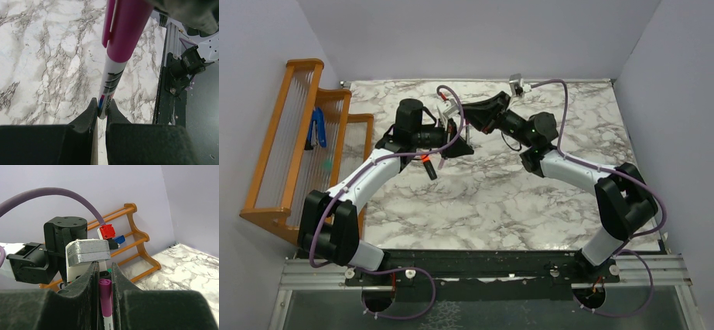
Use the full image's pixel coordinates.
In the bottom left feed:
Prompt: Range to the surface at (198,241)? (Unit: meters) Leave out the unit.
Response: 0.627

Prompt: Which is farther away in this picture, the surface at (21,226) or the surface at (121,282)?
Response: surface at (21,226)

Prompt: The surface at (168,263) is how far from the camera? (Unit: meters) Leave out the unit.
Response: 0.631

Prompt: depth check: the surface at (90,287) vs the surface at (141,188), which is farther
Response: surface at (141,188)

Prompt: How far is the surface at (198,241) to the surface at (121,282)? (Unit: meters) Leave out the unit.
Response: 0.679

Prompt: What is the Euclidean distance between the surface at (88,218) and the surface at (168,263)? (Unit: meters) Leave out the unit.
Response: 0.433

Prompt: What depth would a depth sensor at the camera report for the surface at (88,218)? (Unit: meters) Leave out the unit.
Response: 0.637

